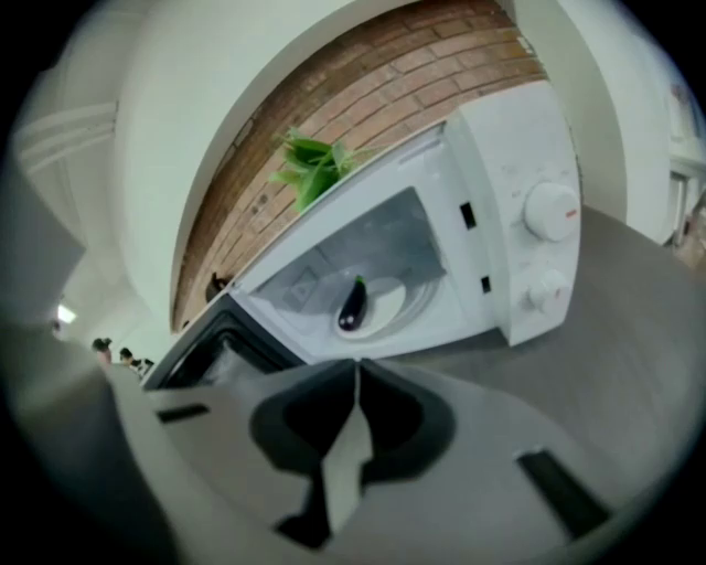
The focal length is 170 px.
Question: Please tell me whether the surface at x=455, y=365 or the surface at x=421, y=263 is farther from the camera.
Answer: The surface at x=421, y=263

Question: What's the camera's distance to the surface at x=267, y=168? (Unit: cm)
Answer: 46.5 centimetres

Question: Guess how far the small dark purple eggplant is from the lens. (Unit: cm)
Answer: 31.2 centimetres

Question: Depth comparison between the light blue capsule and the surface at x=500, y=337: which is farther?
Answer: There isn't a light blue capsule in this view.

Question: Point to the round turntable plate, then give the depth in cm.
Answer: x=395, y=309, 28.1 centimetres

